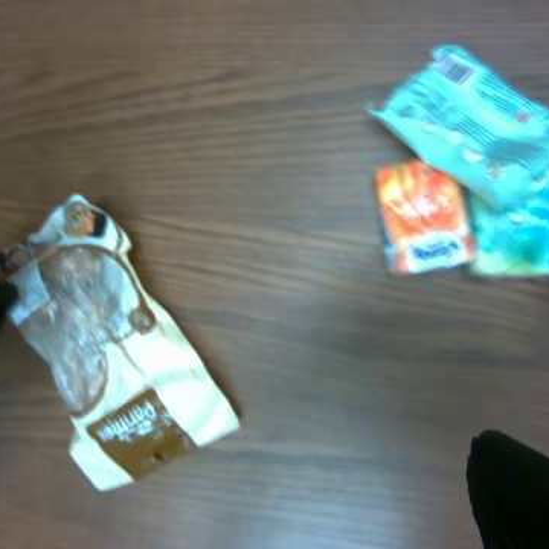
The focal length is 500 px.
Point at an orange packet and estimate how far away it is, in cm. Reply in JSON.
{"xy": [429, 244], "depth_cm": 32.8}
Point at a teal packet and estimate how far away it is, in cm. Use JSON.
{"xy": [484, 134], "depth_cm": 30.3}
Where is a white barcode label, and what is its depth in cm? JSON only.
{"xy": [456, 70], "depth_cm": 32.3}
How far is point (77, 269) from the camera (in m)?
0.405
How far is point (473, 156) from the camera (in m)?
0.299
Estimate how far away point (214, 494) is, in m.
0.407
